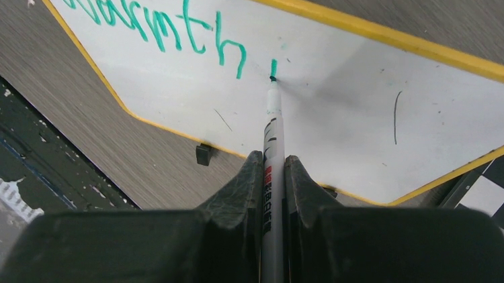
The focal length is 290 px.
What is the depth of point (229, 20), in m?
0.146
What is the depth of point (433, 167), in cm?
20.0
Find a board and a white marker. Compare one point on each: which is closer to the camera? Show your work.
Board: pixel (404, 110), depth ~ 15.9 cm
White marker: pixel (273, 143), depth ~ 13.3 cm
Comparison: 13.3 < 15.9
Closer to the camera: white marker
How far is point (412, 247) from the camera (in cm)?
3.2
